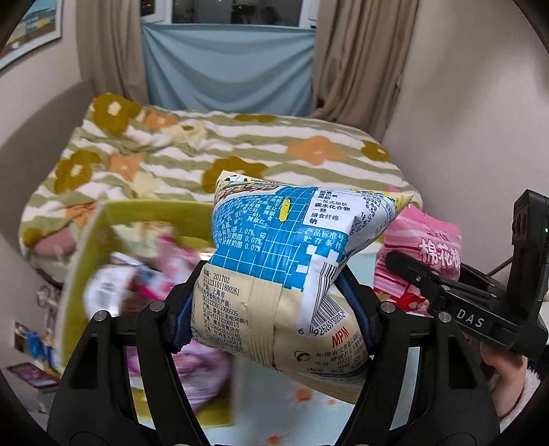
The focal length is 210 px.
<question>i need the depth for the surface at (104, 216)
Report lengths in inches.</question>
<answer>11.4 inches</answer>
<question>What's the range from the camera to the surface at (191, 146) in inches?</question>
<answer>36.1 inches</answer>
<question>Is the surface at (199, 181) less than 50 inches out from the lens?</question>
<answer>yes</answer>
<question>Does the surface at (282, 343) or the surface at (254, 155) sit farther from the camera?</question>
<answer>the surface at (254, 155)</answer>
